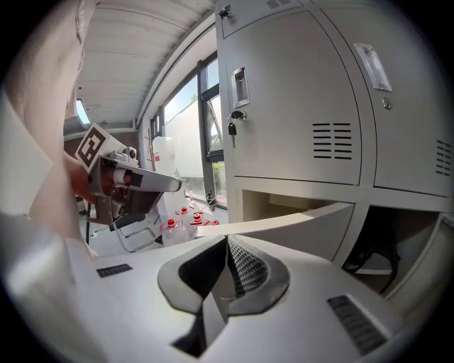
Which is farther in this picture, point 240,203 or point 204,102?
point 204,102

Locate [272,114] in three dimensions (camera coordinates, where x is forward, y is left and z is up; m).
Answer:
(0.180, -0.086, 0.130)

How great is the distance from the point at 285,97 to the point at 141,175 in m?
0.28

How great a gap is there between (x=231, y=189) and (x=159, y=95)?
8.968 feet

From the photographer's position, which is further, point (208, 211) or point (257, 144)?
point (208, 211)

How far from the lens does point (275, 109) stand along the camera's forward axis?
0.569 ft

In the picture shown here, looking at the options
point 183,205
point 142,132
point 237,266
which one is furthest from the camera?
point 142,132

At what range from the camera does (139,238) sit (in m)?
1.32

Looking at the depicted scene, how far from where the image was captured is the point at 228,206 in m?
0.30

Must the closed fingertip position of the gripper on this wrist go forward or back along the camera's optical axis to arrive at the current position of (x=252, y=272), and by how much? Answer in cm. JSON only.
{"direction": "back", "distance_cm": 4.0}

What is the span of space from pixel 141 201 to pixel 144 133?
3.46 m

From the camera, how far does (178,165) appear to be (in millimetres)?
1991

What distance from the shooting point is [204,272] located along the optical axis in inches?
2.85

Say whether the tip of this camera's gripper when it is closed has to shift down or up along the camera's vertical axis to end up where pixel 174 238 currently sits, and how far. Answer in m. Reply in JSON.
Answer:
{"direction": "down", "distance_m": 0.460}

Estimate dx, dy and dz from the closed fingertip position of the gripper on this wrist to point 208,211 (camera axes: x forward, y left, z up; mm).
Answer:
(1224, 241, -314)

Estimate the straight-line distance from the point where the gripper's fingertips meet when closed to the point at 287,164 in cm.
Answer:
16.6

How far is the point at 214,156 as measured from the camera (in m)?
1.29

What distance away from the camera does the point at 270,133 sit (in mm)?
192

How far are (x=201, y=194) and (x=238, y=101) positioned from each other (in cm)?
159.7

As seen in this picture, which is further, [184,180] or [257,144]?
[184,180]

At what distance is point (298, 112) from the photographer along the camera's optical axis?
0.494 ft

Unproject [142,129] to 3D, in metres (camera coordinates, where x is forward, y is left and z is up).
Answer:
(2.374, 2.401, 1.466)

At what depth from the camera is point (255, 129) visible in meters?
0.21

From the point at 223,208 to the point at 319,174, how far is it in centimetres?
128.7

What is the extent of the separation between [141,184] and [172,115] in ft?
7.88

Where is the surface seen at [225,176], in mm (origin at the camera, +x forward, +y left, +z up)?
(284, 6, 16)

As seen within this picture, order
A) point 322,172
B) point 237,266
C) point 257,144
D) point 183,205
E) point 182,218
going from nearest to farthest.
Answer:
point 237,266 < point 322,172 < point 257,144 < point 182,218 < point 183,205
